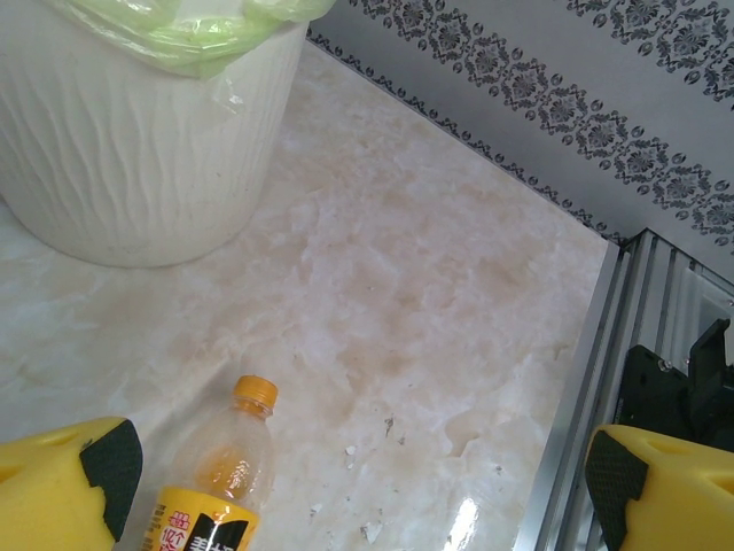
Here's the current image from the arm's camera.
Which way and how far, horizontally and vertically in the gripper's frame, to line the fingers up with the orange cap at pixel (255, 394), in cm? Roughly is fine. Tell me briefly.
You'd move 7 cm to the left and 13 cm down.

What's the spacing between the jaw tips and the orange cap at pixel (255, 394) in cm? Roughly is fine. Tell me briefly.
Something like 22 cm.

